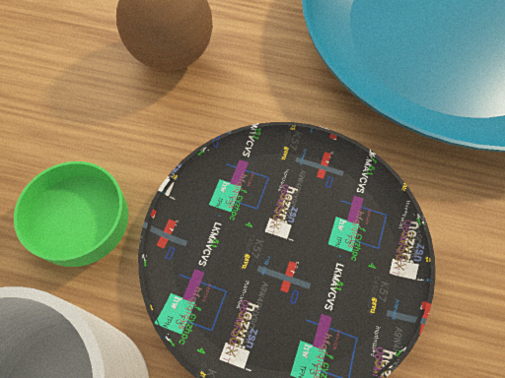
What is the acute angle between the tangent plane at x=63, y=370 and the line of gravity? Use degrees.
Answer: around 90 deg
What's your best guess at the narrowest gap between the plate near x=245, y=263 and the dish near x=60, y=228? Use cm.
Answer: around 1.3 cm
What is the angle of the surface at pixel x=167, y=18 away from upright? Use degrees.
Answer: around 47 deg
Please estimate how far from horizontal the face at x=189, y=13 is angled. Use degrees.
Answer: around 50 deg
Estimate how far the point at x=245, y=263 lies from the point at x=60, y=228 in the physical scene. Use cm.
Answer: around 11.3 cm
